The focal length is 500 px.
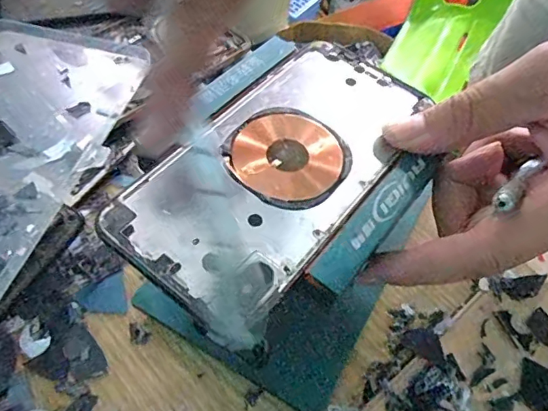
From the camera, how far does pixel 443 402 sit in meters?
0.221

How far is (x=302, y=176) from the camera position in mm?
209

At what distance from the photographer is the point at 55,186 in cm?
22.8

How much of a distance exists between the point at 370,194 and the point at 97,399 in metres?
0.148

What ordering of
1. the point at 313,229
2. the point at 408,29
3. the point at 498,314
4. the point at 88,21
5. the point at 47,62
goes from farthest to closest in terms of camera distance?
the point at 408,29, the point at 88,21, the point at 47,62, the point at 498,314, the point at 313,229

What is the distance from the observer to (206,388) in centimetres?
22.3

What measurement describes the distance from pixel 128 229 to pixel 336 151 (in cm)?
9.4

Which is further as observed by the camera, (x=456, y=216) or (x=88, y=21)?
(x=88, y=21)

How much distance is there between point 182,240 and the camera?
188 millimetres

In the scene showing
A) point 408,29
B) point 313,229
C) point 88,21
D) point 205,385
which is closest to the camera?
point 313,229

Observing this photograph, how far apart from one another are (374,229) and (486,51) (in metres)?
0.495

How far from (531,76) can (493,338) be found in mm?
123

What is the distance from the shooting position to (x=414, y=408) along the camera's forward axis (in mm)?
218

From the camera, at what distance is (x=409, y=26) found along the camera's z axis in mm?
891

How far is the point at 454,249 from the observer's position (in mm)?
197

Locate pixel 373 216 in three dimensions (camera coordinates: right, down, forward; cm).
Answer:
(4.0, 0.4, 20.1)

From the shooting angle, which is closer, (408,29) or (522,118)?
(522,118)

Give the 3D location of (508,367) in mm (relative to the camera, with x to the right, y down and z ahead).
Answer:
(110, 76, 233)

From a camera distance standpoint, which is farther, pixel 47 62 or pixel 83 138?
pixel 47 62

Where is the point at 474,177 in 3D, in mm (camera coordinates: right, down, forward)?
(93, -13, 231)

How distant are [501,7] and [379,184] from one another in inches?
34.12

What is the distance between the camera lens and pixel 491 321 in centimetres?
24.6

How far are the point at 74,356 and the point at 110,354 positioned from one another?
16 millimetres
